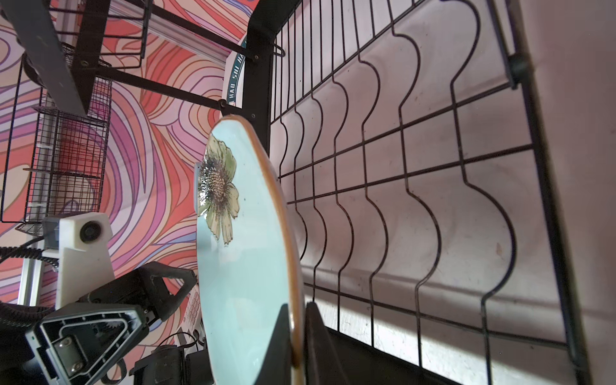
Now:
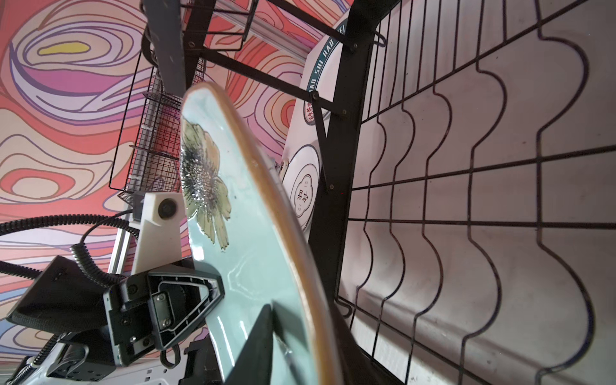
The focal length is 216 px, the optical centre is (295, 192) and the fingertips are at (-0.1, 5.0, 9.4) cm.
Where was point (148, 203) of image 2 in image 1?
[65, 229]
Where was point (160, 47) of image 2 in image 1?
[44, 74]
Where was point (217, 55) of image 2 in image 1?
[117, 72]
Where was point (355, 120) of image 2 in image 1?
[265, 121]
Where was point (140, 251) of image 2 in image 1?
[63, 279]
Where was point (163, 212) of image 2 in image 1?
[85, 236]
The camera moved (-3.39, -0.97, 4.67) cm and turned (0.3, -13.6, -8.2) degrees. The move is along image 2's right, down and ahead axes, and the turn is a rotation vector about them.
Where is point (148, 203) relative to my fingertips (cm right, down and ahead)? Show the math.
In image 1: (65, 229)
Lens distortion: small
With the camera's turn undone = (65, 229) rotated by (-0.3, 13.6, 8.2) degrees = (151, 199)
Parallax in y = 199 - 203 = -4 px, too small to triangulate
Depth ≈ 21.6 cm
Right of the camera = (x - centre x) · depth / focal length = (148 - 295) · 21.6 / 216 = -14.7 cm
Down from the camera = (y - centre y) · depth / focal length = (203 - 192) · 21.6 / 216 = 1.1 cm
Offset = (right, down, depth) - fingertips = (-14.7, 1.1, 21.6) - (-0.1, 5.0, 9.4) = (-14.6, -3.9, 12.2) cm
Between the fingers? no
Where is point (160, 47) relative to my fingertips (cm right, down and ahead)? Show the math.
In image 1: (44, 74)
Lens distortion: small, but non-square pixels can throw off triangulation
Depth ≈ 13.8 cm
Right of the camera ≈ -8.6 cm
Down from the camera ≈ -8.7 cm
Offset = (right, down, depth) - fingertips = (-8.6, -8.7, 13.8) - (-0.1, 5.0, 9.4) = (-8.5, -13.7, 4.4) cm
Between the fingers? no
